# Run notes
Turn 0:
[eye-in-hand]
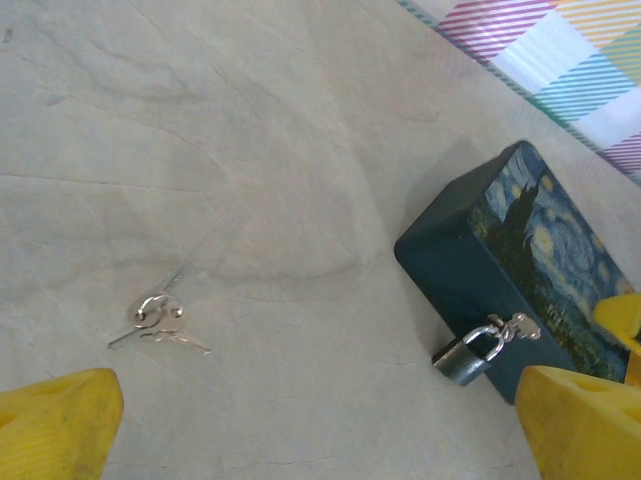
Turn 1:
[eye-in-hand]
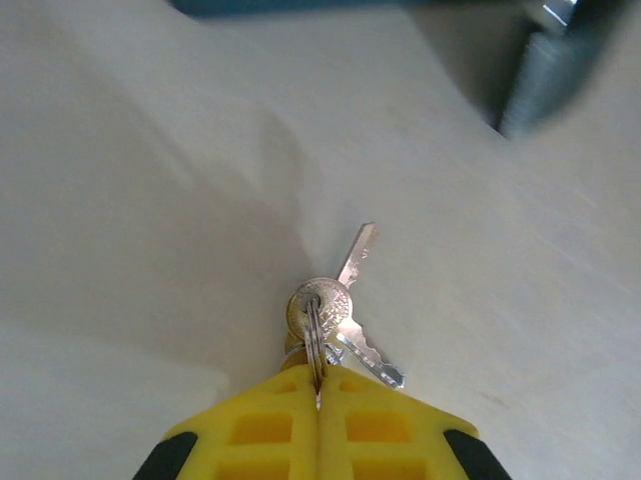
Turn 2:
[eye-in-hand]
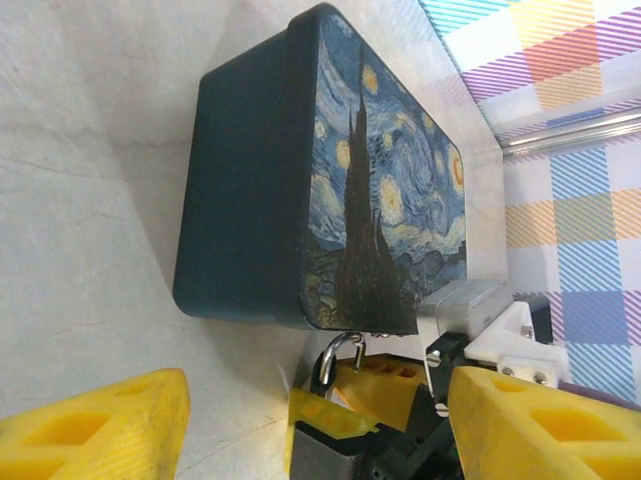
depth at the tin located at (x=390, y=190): 7 inches
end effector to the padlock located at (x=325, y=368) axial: 4 inches
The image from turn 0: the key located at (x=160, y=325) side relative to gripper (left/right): Left
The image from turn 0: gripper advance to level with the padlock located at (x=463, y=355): 6 inches
